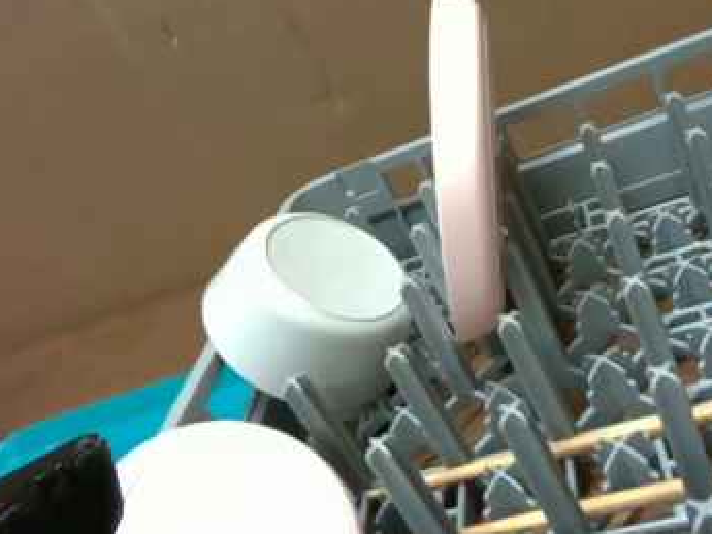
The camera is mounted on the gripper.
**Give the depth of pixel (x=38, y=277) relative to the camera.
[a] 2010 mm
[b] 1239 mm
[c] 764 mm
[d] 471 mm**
c

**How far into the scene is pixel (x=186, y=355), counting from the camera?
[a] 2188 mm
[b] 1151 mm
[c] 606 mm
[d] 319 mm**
c

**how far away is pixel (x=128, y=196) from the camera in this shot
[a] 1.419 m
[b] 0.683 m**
b

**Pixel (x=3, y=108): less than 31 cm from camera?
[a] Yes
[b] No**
b

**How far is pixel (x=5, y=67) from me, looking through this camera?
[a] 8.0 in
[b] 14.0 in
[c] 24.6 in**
c

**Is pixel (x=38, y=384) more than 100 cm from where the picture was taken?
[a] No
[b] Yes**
a

